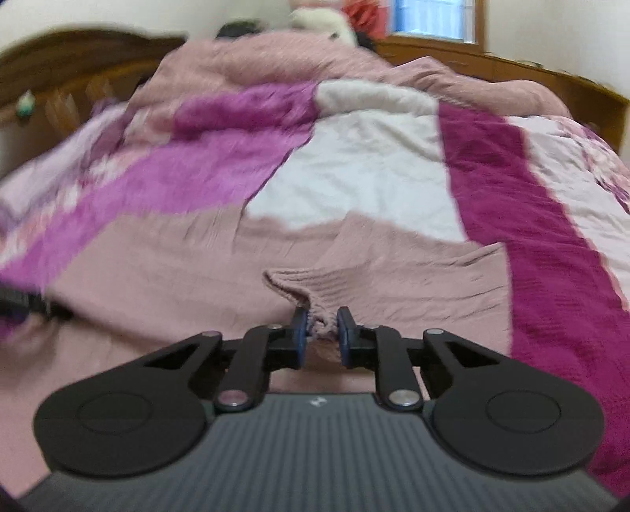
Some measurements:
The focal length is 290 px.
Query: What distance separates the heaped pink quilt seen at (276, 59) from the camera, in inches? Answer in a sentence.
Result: Seen from the camera, the heaped pink quilt seen at (276, 59) lies at a depth of 28.9 in.
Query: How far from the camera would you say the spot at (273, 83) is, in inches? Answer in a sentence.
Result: The distance from the camera to the spot at (273, 83) is 29.5 in.
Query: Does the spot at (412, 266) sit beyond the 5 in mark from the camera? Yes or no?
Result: Yes
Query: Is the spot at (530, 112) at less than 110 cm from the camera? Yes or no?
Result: Yes
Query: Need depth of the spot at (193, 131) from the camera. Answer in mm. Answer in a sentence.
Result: The z-distance from the camera to the spot at (193, 131) is 666 mm.
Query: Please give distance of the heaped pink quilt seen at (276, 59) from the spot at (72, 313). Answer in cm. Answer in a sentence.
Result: A string stretched from the heaped pink quilt seen at (276, 59) to the spot at (72, 313) would measure 81.4 cm.
